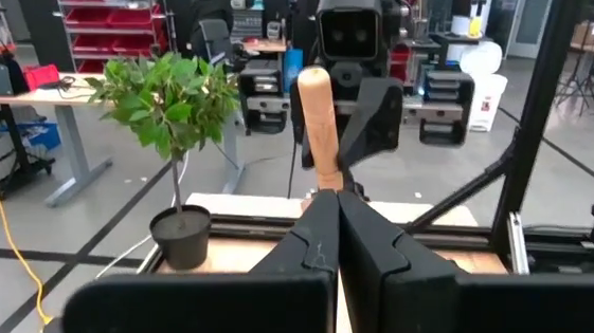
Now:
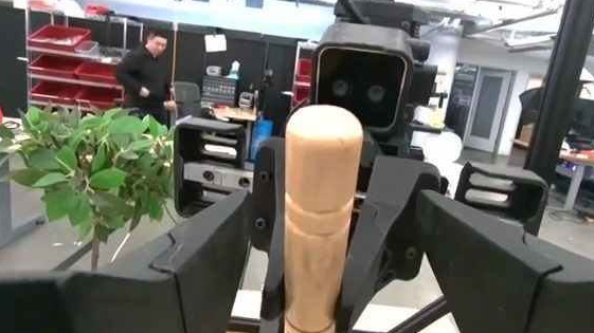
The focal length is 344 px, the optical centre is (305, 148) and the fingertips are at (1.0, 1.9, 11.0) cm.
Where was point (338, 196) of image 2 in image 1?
[324, 106]
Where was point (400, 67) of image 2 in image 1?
[373, 17]
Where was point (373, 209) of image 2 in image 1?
[360, 110]
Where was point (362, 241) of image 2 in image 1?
[352, 128]
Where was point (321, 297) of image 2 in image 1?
[327, 156]
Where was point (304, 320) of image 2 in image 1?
[322, 168]
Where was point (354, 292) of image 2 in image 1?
[345, 152]
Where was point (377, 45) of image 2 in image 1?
[355, 6]
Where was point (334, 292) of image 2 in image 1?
[333, 153]
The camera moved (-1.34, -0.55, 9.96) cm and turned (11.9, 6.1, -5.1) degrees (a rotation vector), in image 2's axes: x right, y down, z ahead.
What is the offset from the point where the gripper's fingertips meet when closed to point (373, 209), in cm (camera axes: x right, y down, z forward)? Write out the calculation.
Same point in image 1: (360, 110)
Lens distortion: small
Without the rotation = (360, 110) rotated by (-11.9, -6.1, 5.1) degrees = (323, 185)
Parallax in x = 323 - 373 = -50 px
Pixels from centre = 323 - 305 = 18 px
Depth = (focal length · move right - pixels from centre · move ahead) / parallax = (344 · (-1.34) - 18 · 9.96) / (-50) = (-460.96 - 179.28) / (-50) = -640.24 / (-50) = 12.8 cm
Right of the camera = (x - centre x) · depth / focal length = (373 - 305) · 12.8 / 344 = 2.5 cm
Down from the camera = (y - centre y) · depth / focal length = (209 - 148) · 12.8 / 344 = 2.3 cm
From the fingertips = (right, down, depth) - fingertips = (2.5, 2.3, 12.8) - (1.0, 1.9, 11.0) = (1.5, 0.4, 1.8) cm
Would the fingertips close on that exact spot? no
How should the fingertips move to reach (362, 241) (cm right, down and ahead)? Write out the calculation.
Same point in image 1: (352, 128)
Lens distortion: small
Without the rotation = (352, 128) rotated by (-11.9, -6.1, 5.1) degrees = (314, 202)
Parallax in x = 314 - 362 = -48 px
Pixels from centre = 314 - 305 = 9 px
Depth = (focal length · move right - pixels from centre · move ahead) / parallax = (344 · (-1.34) - 9 · 9.96) / (-48) = (-460.96 - 89.64) / (-48) = -550.6 / (-48) = 11.5 cm
Right of the camera = (x - centre x) · depth / focal length = (362 - 305) · 11.5 / 344 = 1.9 cm
Down from the camera = (y - centre y) · depth / focal length = (241 - 148) · 11.5 / 344 = 3.1 cm
From the fingertips = (right, down, depth) - fingertips = (1.9, 3.1, 11.5) - (1.0, 1.9, 11.0) = (0.9, 1.2, 0.5) cm
Would the fingertips close on that exact spot? maybe
